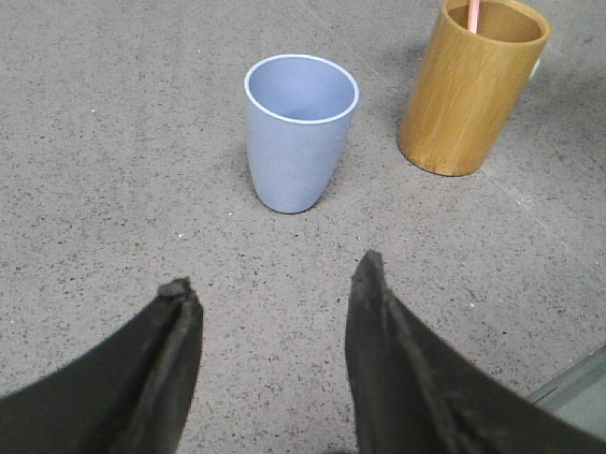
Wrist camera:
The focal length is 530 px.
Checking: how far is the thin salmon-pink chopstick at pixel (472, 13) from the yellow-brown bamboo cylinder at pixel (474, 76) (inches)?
2.5 in
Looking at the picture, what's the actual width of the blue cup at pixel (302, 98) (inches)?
2.7 in
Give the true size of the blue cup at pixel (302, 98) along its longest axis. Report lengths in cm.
11.8 cm
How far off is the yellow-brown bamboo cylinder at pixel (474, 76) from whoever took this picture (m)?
0.395 m
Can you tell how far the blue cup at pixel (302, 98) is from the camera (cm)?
40.6 cm
